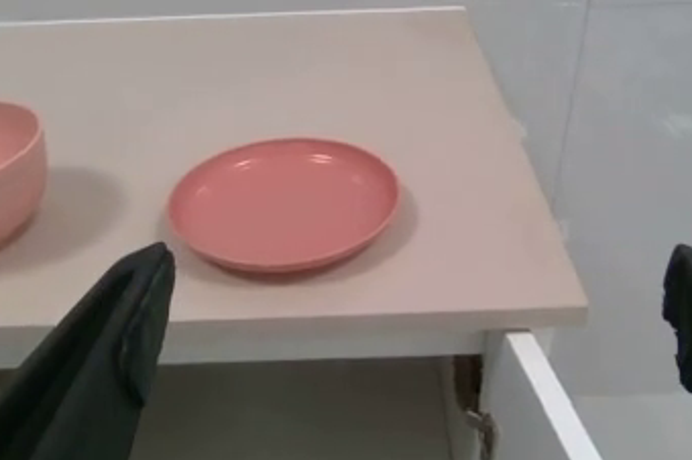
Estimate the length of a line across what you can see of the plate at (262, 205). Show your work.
Real size: about 16.6 cm
Opposite edges: (169, 205), (397, 205)
Apparent size = 397 - 169 = 228 px
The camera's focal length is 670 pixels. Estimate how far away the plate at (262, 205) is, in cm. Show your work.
Depth = focal length * real size / apparent size = 670 * 16.6 / 228 = 48.8 cm
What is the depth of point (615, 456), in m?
1.177
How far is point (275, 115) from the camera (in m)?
0.618
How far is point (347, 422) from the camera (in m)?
0.783
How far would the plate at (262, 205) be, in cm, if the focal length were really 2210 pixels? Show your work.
Depth = focal length * real size / apparent size = 2210 * 16.6 / 228 = 160.9 cm
